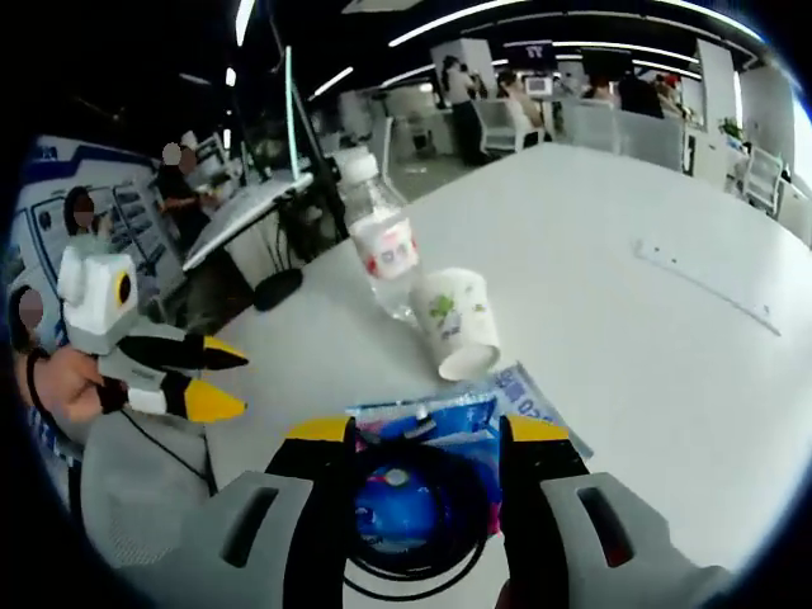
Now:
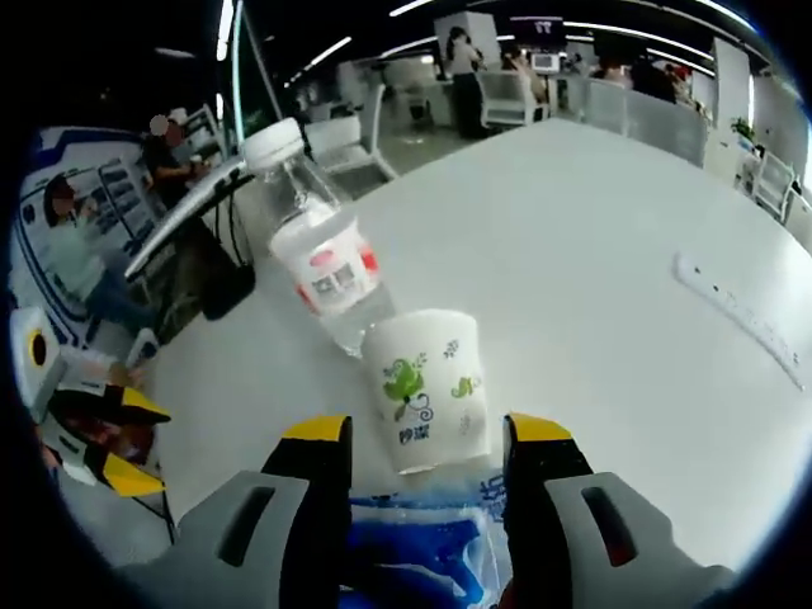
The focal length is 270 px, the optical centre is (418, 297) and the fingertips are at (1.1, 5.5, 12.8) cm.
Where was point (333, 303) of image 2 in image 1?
[393, 268]
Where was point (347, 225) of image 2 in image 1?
[404, 219]
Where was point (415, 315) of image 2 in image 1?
[446, 272]
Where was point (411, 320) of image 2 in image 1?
[444, 275]
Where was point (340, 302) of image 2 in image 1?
[398, 267]
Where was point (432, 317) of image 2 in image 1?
[456, 273]
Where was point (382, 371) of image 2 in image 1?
[428, 303]
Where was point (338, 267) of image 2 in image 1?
[398, 244]
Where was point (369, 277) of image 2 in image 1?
[415, 253]
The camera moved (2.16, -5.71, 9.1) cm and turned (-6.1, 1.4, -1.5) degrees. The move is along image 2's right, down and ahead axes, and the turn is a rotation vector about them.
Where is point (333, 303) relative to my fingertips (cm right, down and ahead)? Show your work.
Match in image 1: (393, 268)
Lens distortion: small
With the camera's turn undone = (393, 268) rotated by (6.1, -1.4, 1.5) degrees = (387, 238)
Parallax in y = 238 - 303 = -65 px
Pixels from centre = 238 - 297 = -59 px
Depth = (focal length * move down - pixels from centre * move ahead) / parallax = (270 * (-5.71) - (-59) * 9.1) / (-65) = (-1541.7 - (-536.9)) / (-65) = -1004.8 / (-65) = 15.5 cm
Right of the camera ~ -5.0 cm
Down from the camera ~ 0.4 cm
Offset = (right, down, depth) - fingertips = (-5.0, 0.4, 15.5) - (1.1, 5.5, 12.8) = (-6.1, -5.1, 2.7) cm
Would closing now pinch that exact spot? no
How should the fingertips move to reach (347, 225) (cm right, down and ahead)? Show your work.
Match in image 1: (404, 219)
Lens distortion: too large to triangulate
Depth ~ 13.7 cm
Right of the camera ~ -3.8 cm
Down from the camera ~ -3.9 cm
Offset = (right, down, depth) - fingertips = (-3.8, -3.9, 13.7) - (1.1, 5.5, 12.8) = (-4.9, -9.4, 0.9) cm
Would closing now pinch that exact spot? no
